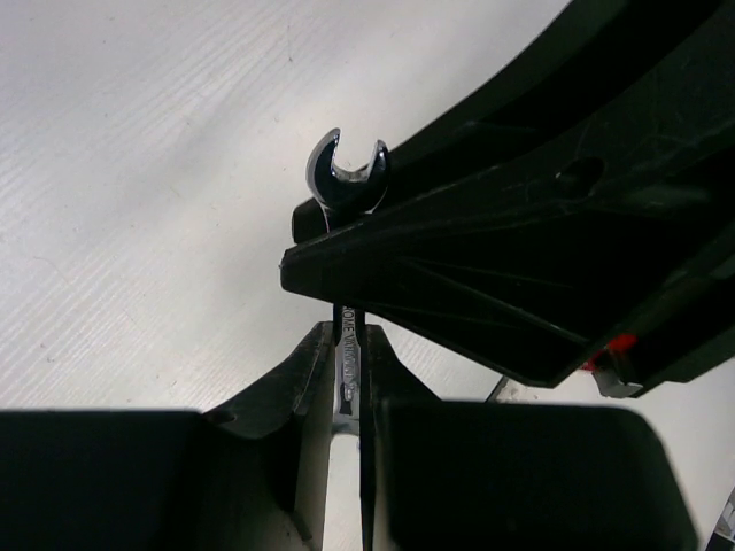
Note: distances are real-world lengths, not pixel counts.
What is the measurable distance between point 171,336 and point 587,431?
0.243 m

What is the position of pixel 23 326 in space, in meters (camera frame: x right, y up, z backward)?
(-0.160, -0.021, -0.209)

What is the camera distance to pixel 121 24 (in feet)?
0.702

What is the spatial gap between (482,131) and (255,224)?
18.0 centimetres

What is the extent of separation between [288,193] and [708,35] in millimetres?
221

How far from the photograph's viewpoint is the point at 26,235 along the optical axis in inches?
8.10

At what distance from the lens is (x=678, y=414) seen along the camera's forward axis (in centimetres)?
49.1

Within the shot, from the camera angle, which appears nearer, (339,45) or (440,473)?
(440,473)

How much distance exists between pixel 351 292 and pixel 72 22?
198 mm

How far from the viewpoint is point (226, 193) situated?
0.815 ft

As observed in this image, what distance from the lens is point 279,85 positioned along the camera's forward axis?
25.6 centimetres

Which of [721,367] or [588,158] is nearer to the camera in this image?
[588,158]

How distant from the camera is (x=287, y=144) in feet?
0.860

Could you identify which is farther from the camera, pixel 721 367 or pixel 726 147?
pixel 721 367

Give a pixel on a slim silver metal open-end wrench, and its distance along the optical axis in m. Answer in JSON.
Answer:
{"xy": [348, 177], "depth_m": 0.112}

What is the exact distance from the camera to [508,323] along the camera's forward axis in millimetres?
119

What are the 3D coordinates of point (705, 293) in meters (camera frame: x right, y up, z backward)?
(0.076, -0.002, -0.098)

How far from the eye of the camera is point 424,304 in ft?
0.395
